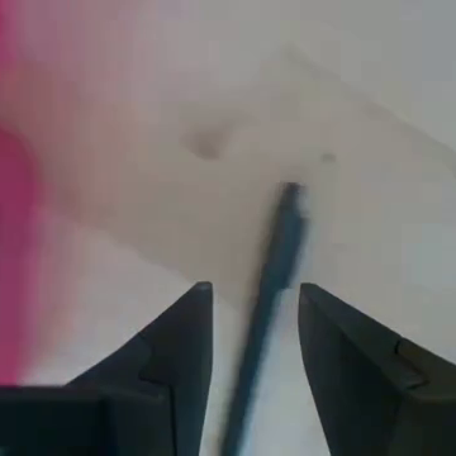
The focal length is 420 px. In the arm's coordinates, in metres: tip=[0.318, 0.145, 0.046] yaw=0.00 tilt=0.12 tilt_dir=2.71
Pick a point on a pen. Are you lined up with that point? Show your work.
Pen: pixel (272, 259)
Going straight down, the gripper lands at: (260, 232)
Offset right in the picture ~ 0.005 m
Offset up in the picture ~ -0.010 m
Picture right, in the arm's axes = (cos(yaw), sin(yaw)) = (cos(0.00), sin(0.00)) = (1.000, 0.000)
Picture up, in the arm's axes = (-sin(yaw), cos(yaw)) = (0.000, 1.000)
Move = offset right * picture right + offset up * picture up = 0.005 * (1.000, 0.000) + (-0.010) * (0.000, 1.000) = (0.005, -0.010) m
Goal = tip + move = (0.318, 0.145) + (0.005, -0.010) = (0.323, 0.135) m
Length of the move = sqrt(0.005**2 + (-0.010)**2) = 0.011 m
Lined up (within 0.02 m)? 0.011 < 0.02, so yes
